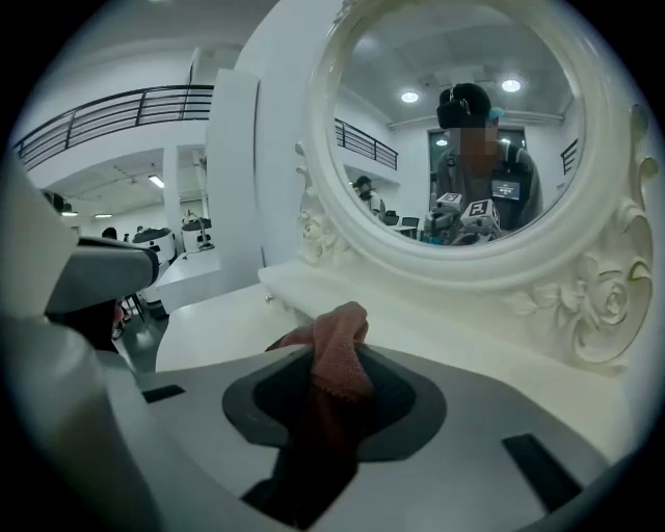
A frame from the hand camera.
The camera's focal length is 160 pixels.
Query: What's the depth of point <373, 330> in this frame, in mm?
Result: 249
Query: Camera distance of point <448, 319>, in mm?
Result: 252
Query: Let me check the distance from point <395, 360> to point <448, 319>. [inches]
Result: 10.0
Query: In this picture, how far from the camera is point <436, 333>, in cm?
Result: 23.0
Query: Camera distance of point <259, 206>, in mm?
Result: 747
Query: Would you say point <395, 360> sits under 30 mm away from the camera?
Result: No
